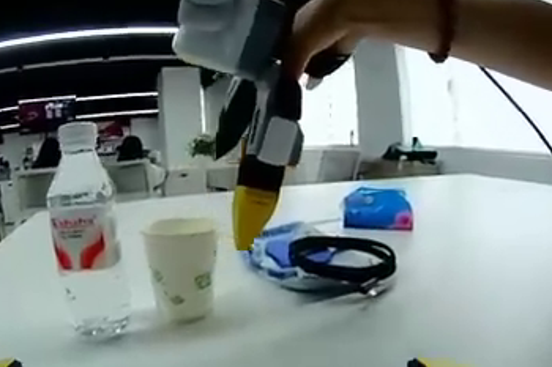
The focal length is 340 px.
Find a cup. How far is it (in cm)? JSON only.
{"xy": [182, 246], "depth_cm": 26.7}
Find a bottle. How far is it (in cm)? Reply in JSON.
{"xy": [79, 196], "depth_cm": 23.1}
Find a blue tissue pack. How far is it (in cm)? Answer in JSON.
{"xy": [371, 207], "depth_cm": 57.7}
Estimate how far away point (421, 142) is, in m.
2.62
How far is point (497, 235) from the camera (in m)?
0.44
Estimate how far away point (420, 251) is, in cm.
42.1
